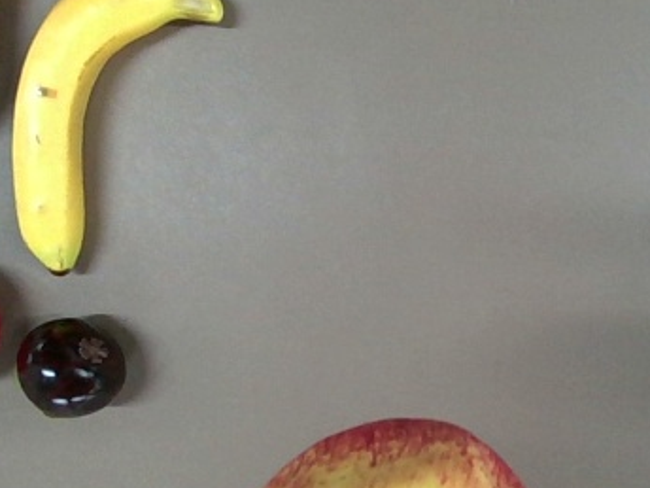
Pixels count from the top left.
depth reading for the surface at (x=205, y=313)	48.6 centimeters.
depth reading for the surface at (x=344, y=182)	46.8 centimeters.
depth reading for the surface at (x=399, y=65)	45.9 centimeters.
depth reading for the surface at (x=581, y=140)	44.8 centimeters.
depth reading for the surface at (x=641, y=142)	44.3 centimeters.
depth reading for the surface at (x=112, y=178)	48.6 centimeters.
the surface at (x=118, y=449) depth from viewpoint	50.1 centimeters.
